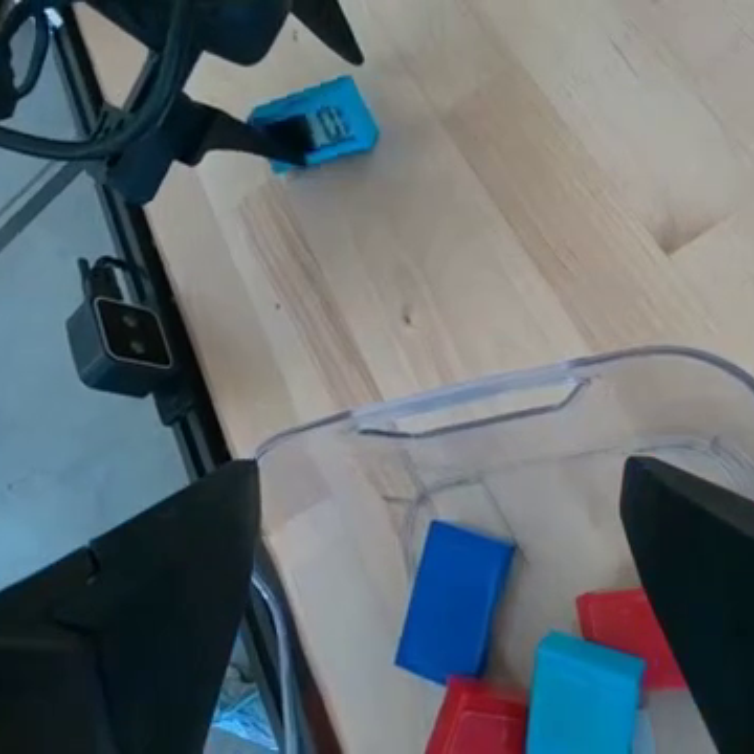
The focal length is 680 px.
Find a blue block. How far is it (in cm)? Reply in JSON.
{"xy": [463, 562], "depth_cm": 28.0}
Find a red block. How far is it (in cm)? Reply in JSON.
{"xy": [482, 713], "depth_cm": 25.0}
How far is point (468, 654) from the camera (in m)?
0.271
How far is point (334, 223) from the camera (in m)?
0.367
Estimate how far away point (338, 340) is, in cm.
35.2
